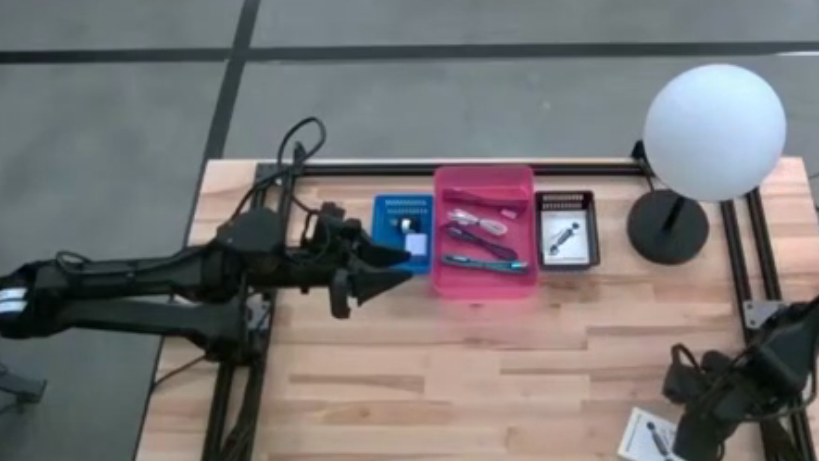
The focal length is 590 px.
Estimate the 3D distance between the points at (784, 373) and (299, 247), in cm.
63.4
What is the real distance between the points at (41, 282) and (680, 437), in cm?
85.5
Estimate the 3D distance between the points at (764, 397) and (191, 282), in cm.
73.5
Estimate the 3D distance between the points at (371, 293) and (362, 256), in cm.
8.1
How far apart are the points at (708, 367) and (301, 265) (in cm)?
62.6
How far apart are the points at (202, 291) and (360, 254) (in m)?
0.20
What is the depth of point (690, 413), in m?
0.78
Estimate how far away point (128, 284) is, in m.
0.72
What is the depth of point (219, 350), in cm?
90.6
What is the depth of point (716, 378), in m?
0.85
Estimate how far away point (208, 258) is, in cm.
74.9
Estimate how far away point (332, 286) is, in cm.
69.9
